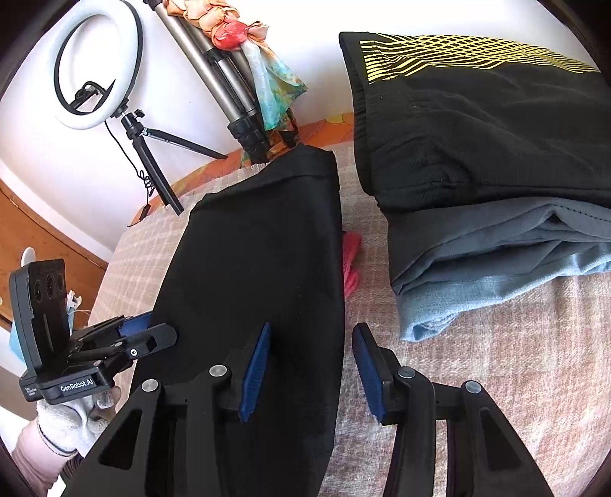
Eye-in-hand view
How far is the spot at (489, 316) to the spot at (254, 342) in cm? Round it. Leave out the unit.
12
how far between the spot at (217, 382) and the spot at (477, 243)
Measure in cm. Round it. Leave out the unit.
10
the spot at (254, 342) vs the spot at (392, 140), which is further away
spot at (254, 342)
